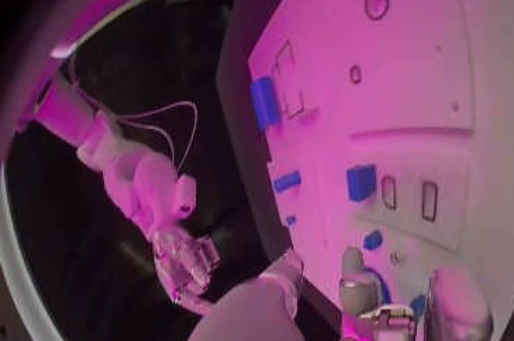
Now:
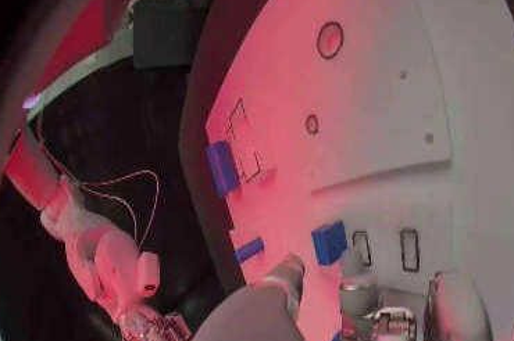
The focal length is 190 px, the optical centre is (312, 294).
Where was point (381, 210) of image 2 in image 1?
[409, 160]
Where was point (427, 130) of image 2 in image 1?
[454, 100]
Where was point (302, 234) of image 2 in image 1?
[337, 172]
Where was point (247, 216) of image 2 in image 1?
[287, 151]
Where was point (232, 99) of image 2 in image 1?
[279, 38]
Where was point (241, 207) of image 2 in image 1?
[280, 141]
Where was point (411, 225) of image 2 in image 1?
[433, 179]
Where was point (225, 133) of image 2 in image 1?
[270, 70]
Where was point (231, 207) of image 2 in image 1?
[270, 140]
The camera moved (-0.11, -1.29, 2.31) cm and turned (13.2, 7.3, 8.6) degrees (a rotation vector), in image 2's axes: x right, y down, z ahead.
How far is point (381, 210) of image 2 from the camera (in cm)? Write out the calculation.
Match in image 1: (409, 160)
Lens distortion: too large to triangulate
Depth by eye ≈ 11.5 cm
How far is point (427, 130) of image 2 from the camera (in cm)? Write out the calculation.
Match in image 1: (454, 100)
Lens distortion: too large to triangulate
Depth by eye ≈ 7.4 cm
